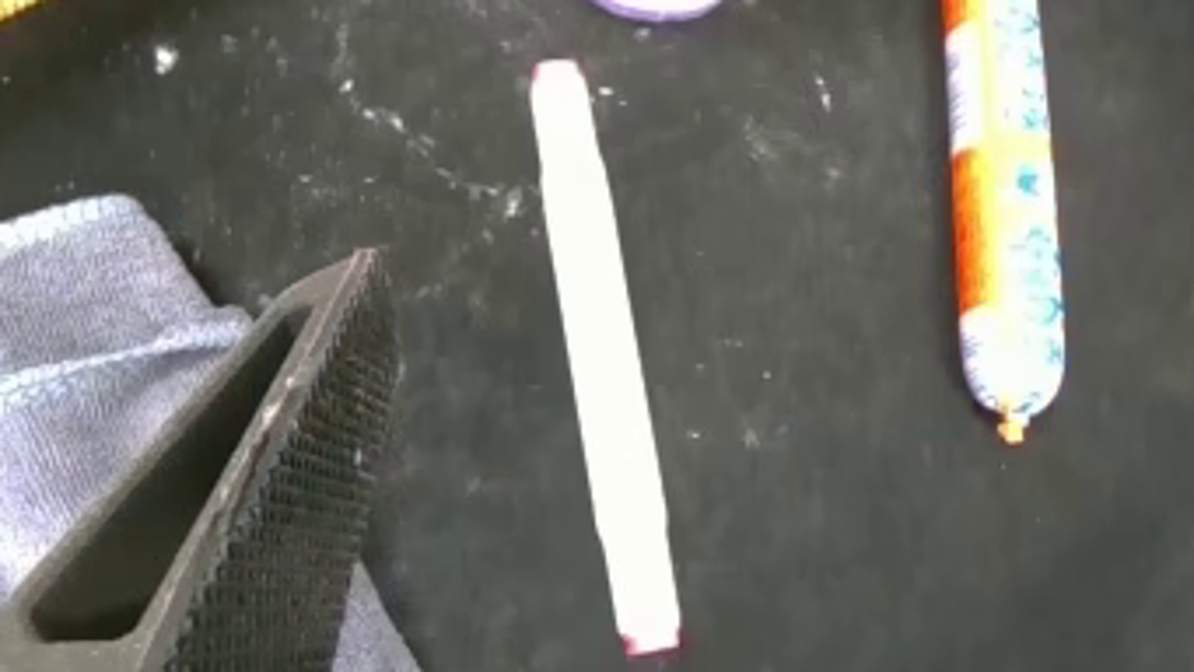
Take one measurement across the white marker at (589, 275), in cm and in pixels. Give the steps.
Physical size ~ 15.5 cm
Opposite edges: (554, 61), (652, 648)
Apparent size = sqrt((652 - 554)**2 + (648 - 61)**2) = 595 px
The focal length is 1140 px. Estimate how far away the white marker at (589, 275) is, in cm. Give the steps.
Distance = focal length * physical size / apparent size = 1140 * 15.5 / 595 = 29.7 cm
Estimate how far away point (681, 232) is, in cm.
30.8
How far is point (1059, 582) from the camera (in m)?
0.31
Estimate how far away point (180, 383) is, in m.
0.23
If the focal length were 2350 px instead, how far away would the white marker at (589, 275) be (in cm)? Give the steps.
Distance = focal length * physical size / apparent size = 2350 * 15.5 / 595 = 61.2 cm
